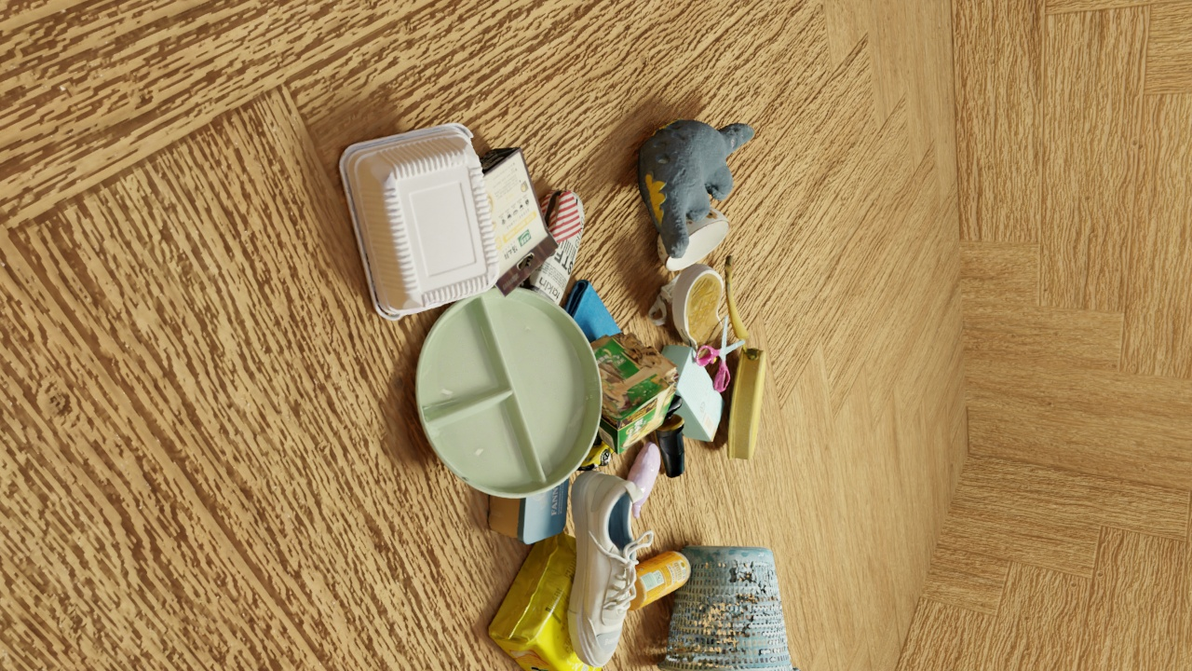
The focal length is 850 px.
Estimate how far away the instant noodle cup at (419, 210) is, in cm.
81.3
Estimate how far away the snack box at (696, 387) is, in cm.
134.0
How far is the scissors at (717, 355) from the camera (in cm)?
133.1
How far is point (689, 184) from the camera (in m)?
1.148
